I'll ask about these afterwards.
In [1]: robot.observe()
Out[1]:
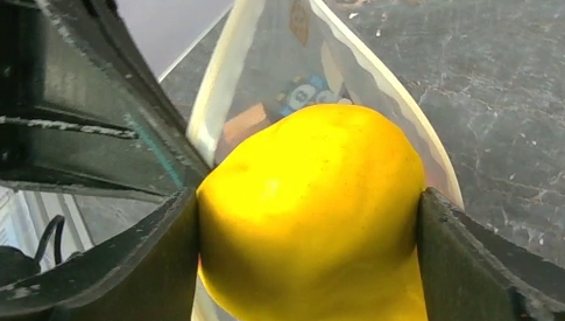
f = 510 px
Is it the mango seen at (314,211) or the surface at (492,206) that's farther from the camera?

surface at (492,206)

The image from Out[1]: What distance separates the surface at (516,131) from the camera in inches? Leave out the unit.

15.0

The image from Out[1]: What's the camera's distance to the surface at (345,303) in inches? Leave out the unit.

5.6

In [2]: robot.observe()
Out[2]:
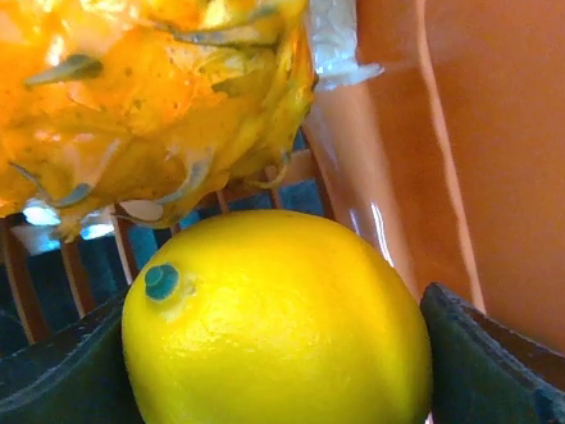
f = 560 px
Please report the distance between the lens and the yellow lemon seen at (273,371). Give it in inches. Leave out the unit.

3.9

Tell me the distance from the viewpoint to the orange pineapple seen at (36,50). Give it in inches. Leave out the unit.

3.0

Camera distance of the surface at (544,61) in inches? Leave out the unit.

4.2

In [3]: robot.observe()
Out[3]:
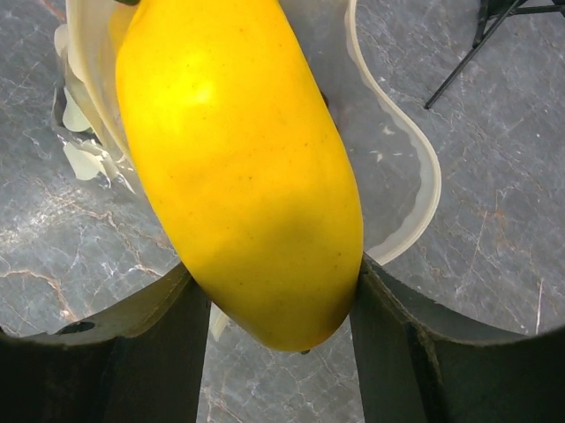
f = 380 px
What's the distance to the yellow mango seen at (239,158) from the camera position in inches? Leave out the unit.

3.5

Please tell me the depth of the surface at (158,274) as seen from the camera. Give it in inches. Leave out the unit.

12.1

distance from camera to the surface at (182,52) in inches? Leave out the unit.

3.4

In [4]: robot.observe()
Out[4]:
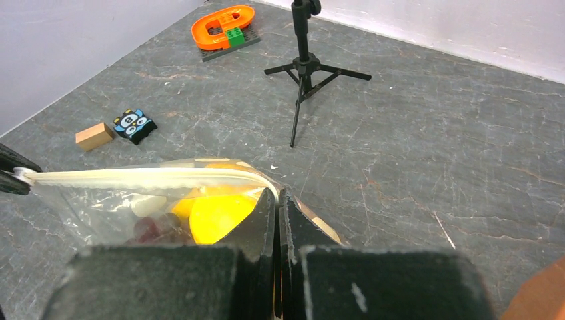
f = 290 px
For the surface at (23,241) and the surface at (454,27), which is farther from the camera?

surface at (454,27)

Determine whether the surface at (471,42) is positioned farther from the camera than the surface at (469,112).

yep

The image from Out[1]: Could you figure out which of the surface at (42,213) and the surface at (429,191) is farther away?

surface at (42,213)

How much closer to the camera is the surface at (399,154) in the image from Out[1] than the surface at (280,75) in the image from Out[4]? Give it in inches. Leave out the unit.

15.3

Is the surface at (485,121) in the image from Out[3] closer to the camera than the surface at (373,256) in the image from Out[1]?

nope

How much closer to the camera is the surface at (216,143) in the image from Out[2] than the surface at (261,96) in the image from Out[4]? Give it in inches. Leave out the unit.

16.0

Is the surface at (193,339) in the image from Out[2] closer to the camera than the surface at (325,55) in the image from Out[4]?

yep

